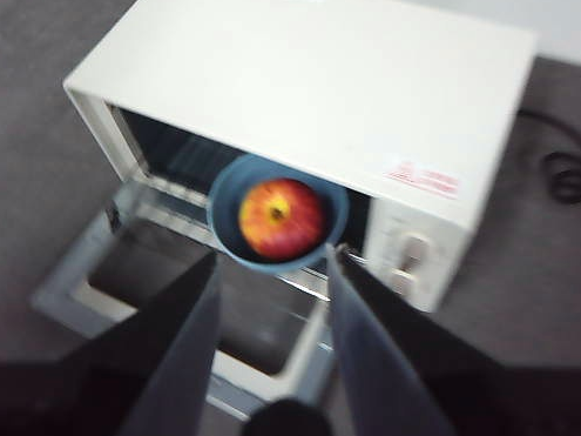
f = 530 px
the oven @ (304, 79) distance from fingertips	0.322 m
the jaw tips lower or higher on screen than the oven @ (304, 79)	Lower
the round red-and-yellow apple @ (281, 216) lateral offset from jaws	Right: 0.002 m
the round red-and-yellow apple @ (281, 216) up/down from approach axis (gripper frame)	Down: 0.131 m
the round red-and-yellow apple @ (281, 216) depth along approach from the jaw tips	0.279 m
